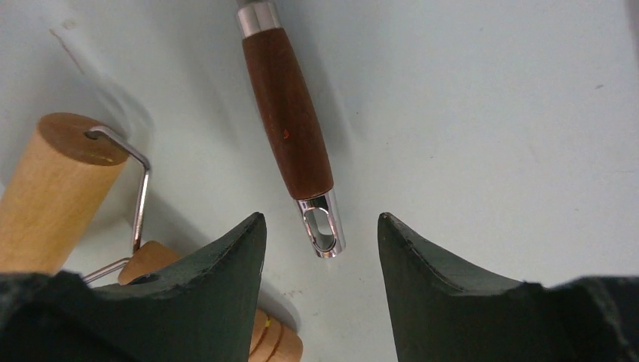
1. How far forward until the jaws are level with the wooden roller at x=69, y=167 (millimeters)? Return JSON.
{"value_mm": 17}
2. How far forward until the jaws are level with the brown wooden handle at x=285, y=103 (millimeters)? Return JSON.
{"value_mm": 37}
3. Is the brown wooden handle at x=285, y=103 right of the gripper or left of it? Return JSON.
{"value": "left"}
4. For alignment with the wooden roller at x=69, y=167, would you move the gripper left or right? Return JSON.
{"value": "left"}
